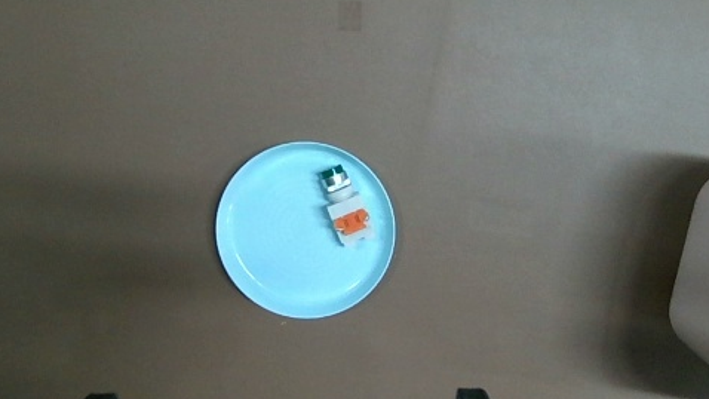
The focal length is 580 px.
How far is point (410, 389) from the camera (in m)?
0.623
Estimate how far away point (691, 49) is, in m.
0.568
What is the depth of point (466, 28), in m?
0.572
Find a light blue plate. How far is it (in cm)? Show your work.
Pixel: (282, 252)
Edges: (217, 230), (395, 230)
Size in the image = 395 − 217 = 178 px
Physical size ≈ 18.4 cm
Distance = focal length × physical size / size in the image = 580 × 18.4 / 178 = 60.0 cm
